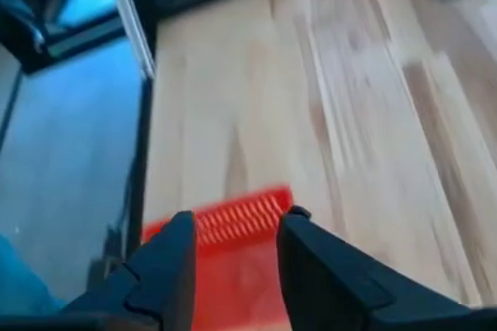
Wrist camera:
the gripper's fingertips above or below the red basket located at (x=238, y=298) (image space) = above
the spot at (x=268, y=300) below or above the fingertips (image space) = below
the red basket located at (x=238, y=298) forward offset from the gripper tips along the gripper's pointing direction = 9 inches
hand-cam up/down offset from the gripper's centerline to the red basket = 8 inches down
